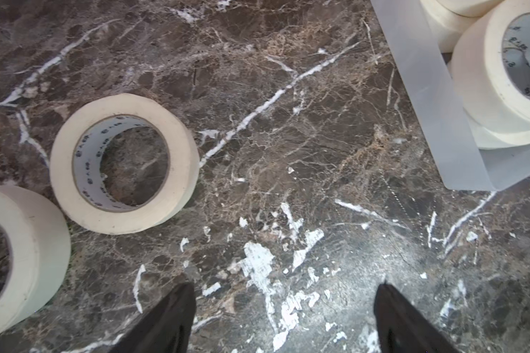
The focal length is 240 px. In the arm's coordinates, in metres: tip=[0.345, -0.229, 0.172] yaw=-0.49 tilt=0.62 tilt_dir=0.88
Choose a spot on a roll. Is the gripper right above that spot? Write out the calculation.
Roll: at (114, 114)
Where the gripper would land: (264, 234)
Error right in the image ≈ -0.133 m
Error up in the image ≈ 0.103 m
Image right, in the arm's axes = (cos(yaw), sin(yaw)) = (cos(-0.49), sin(-0.49)) = (0.882, -0.471)
Image up, in the arm's axes = (-sin(yaw), cos(yaw)) = (0.471, 0.882)
Move = error right · image right + error up · image up = -0.133 · (0.882, -0.471) + 0.103 · (0.471, 0.882) = (-0.069, 0.153) m
Target = tip + move = (0.345, -0.229) + (-0.069, 0.153) = (0.276, -0.076) m
Distance to move = √((-0.069)² + 0.153²) = 0.168 m
Lined up (within 0.02 m)? 0.168 ≥ 0.02, so no
